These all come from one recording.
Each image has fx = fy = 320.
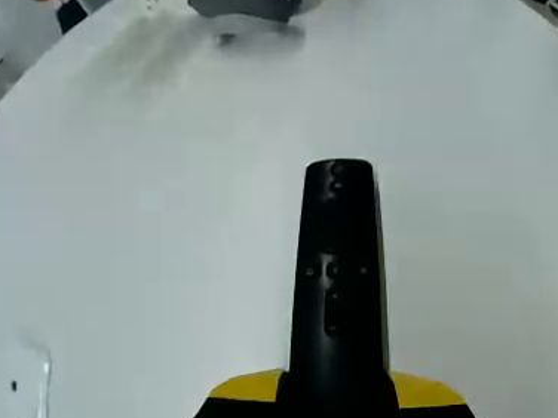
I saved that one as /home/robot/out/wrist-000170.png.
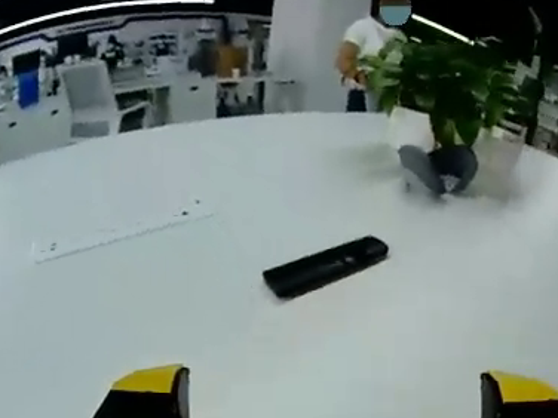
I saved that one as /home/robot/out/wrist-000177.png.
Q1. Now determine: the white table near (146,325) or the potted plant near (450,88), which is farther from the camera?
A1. potted plant

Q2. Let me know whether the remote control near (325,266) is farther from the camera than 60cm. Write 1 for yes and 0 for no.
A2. 0

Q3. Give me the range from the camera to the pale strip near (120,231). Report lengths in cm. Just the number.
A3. 38.2

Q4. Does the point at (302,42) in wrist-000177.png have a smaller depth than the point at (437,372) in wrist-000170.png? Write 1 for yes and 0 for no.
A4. 0

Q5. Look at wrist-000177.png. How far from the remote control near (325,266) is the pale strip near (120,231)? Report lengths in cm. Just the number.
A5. 27.1

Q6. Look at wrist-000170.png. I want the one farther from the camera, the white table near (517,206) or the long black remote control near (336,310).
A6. white table

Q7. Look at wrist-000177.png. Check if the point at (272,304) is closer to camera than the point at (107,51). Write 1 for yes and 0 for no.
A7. 1

